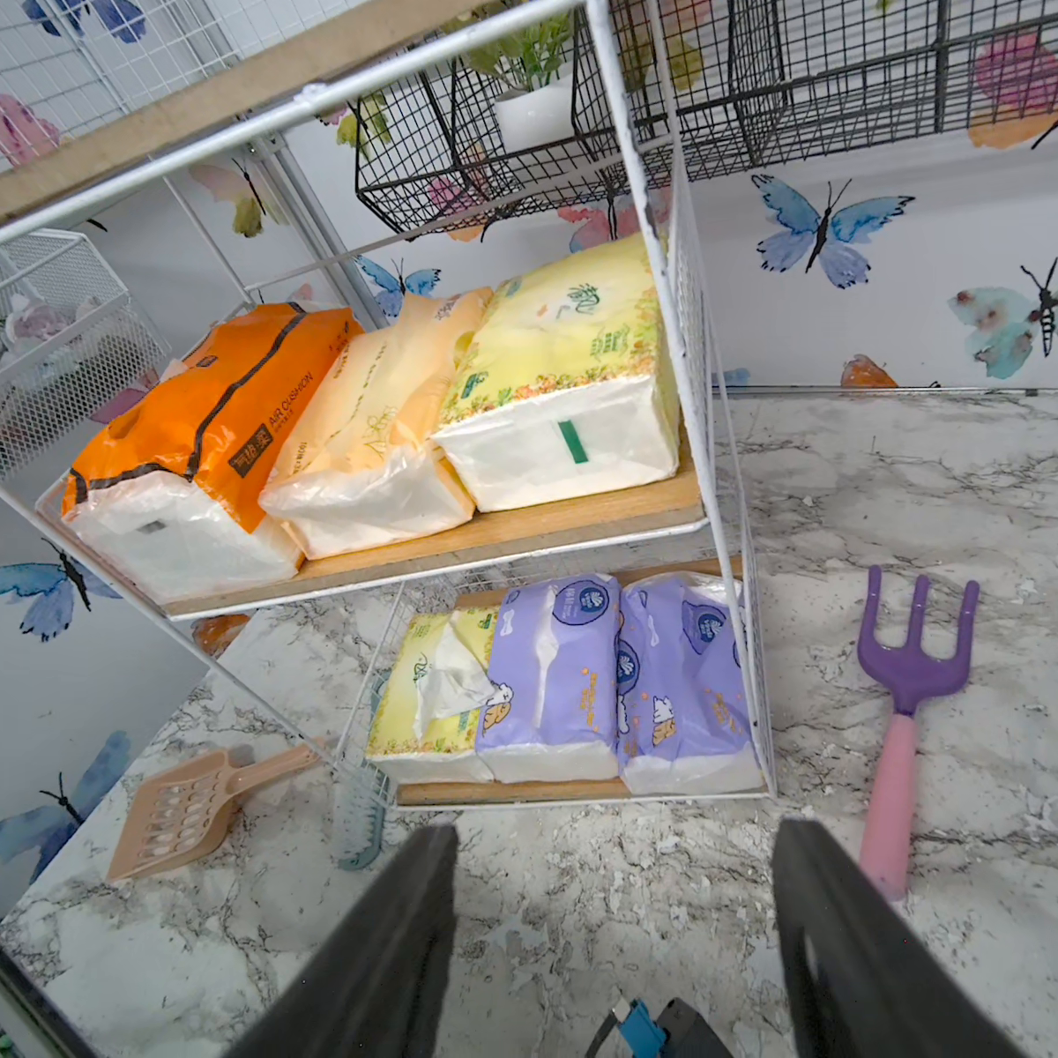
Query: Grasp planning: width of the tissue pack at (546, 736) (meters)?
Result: Probably around 0.095 meters.
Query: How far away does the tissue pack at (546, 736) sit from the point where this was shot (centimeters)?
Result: 39.5 centimeters.
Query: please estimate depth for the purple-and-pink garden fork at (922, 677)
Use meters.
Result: Its depth is about 0.408 meters.
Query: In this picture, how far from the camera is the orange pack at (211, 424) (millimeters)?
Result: About 263 millimeters.
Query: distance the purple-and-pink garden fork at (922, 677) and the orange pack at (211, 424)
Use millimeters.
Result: Looks like 444 millimeters.
